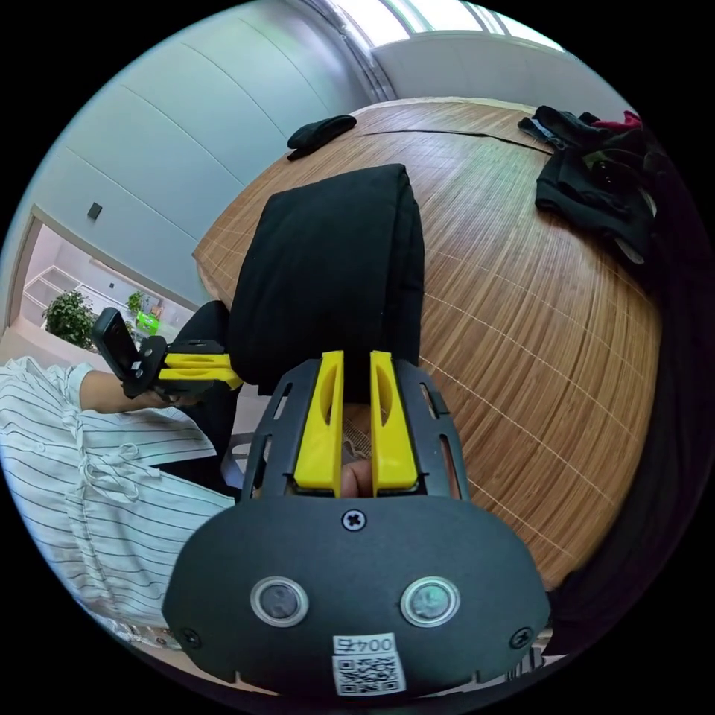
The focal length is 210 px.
Is pixel (190, 486) or pixel (405, 194) the nearer one?
(1) pixel (405, 194)
(2) pixel (190, 486)
2
Can you tell how far pixel (430, 335) is from the camera?
(1) 65 millimetres
(2) 123 millimetres
(3) 234 millimetres
(4) 34 millimetres
3
Give me the depth of pixel (433, 260).
(1) 263 millimetres
(2) 480 millimetres
1
